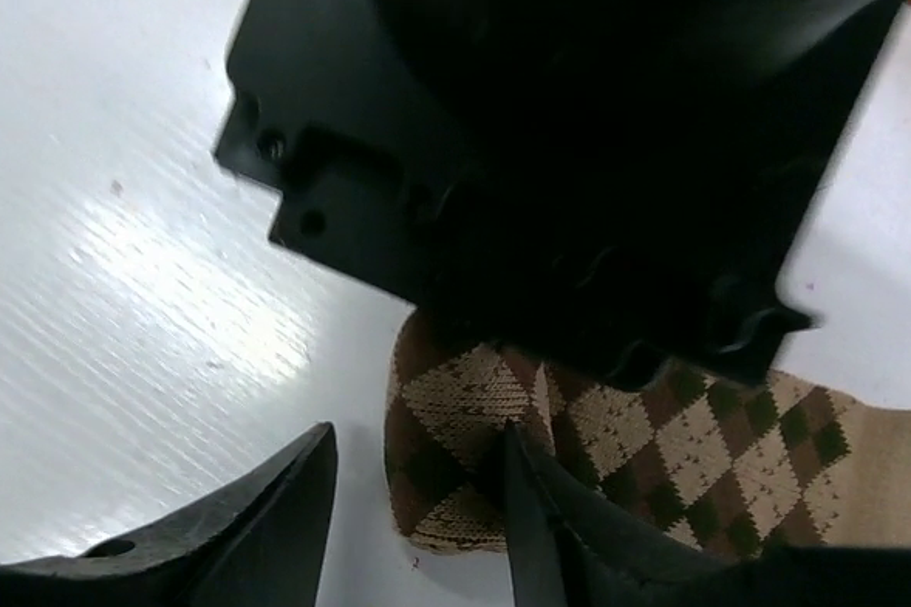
State the lateral offset of the fabric @ x=732, y=469 with respect to the gripper tips. I need it in centimetres. A rough figure will do. Say it as you would aloud.
=> right: ten centimetres
How far is the fabric @ x=732, y=469 from me, looking through this camera? I need it in centimetres. A rough figure will do. Say it as you would aloud.
=> nineteen centimetres
